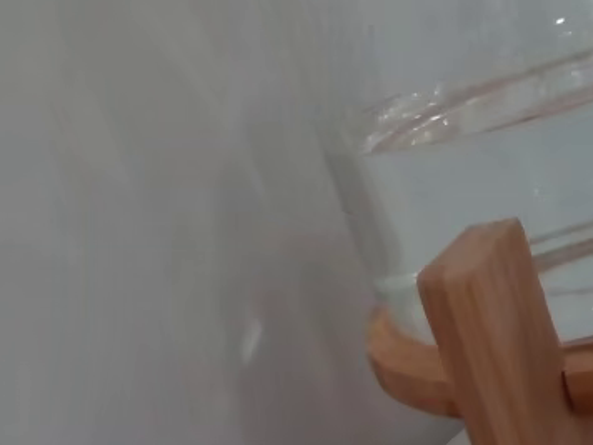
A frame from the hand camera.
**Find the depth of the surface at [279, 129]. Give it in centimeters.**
40.2

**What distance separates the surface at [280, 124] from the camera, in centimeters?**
40.3

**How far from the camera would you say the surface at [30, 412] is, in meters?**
0.328

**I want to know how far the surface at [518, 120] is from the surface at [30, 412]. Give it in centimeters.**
18.3

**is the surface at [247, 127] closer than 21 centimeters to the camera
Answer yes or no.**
No

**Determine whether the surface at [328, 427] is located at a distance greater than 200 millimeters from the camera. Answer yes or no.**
Yes

